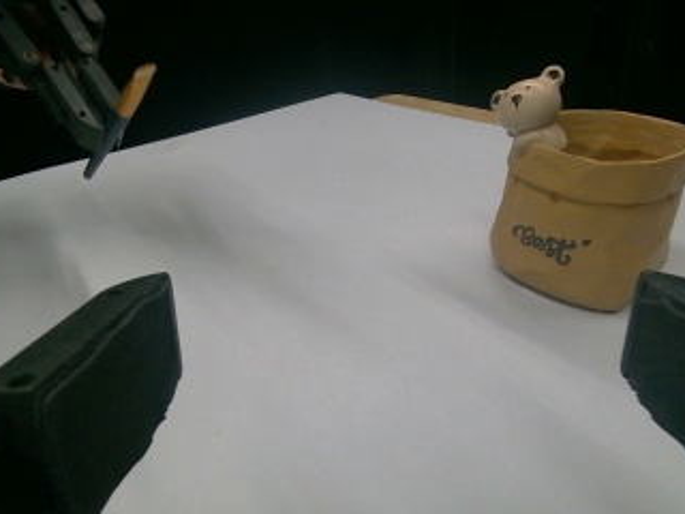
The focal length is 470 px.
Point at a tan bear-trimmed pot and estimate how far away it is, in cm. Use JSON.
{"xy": [591, 195], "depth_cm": 19.7}
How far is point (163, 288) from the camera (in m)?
0.077
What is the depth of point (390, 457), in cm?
17.0
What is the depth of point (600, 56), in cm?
139.2
